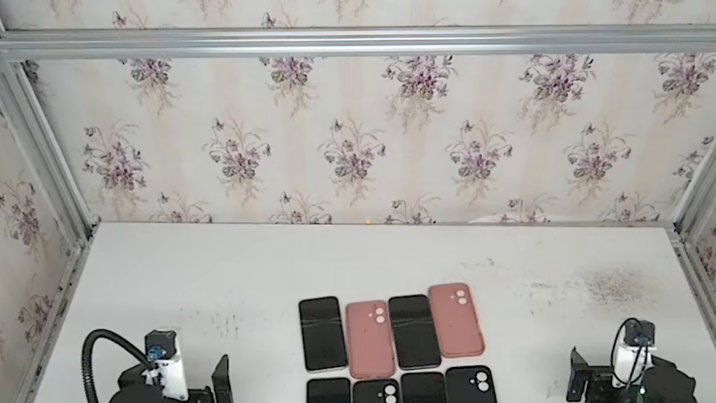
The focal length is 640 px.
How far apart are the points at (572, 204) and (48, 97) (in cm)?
98.9
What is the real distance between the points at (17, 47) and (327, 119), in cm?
49.6
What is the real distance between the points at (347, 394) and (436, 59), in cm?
57.2
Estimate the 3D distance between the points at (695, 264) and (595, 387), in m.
0.56
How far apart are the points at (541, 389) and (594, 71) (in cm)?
53.8
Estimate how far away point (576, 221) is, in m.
1.28
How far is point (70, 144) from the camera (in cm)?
117.1
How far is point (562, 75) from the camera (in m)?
1.08
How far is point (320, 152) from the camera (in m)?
1.18
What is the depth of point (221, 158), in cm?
119.0
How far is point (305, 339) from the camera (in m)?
1.06
